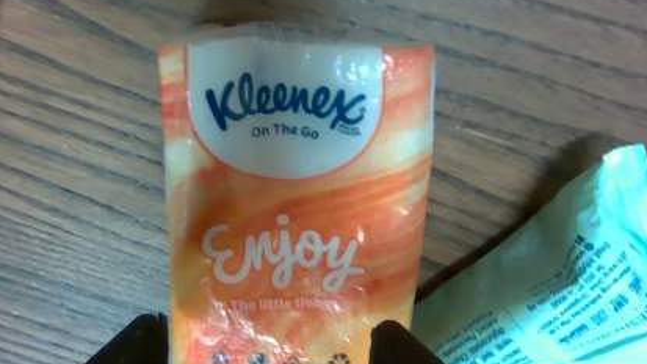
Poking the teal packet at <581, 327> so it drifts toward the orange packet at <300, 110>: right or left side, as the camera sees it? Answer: right
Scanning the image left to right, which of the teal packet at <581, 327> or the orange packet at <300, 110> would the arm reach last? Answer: the teal packet
